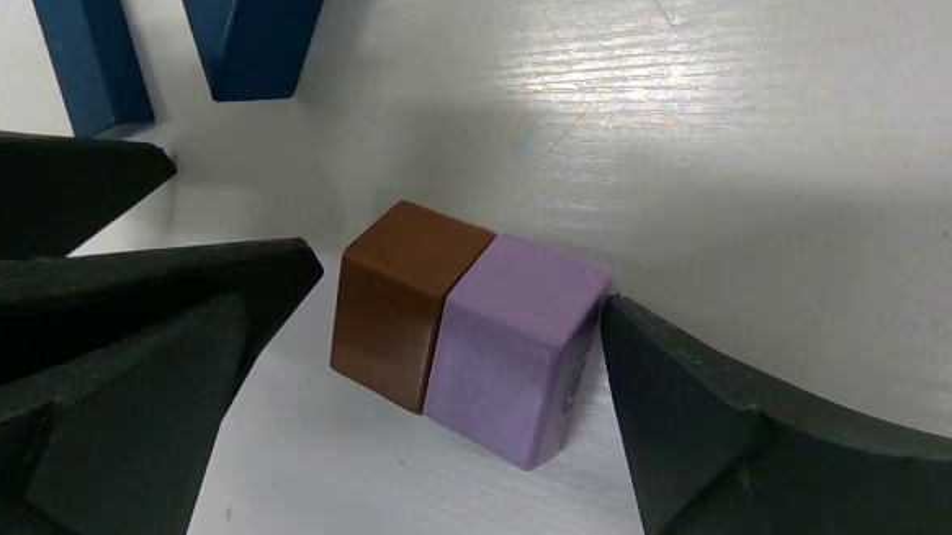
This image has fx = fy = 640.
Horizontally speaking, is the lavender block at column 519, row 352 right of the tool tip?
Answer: yes
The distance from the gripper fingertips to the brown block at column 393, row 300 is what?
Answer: Around 0.007 metres to the brown block at column 393, row 300.
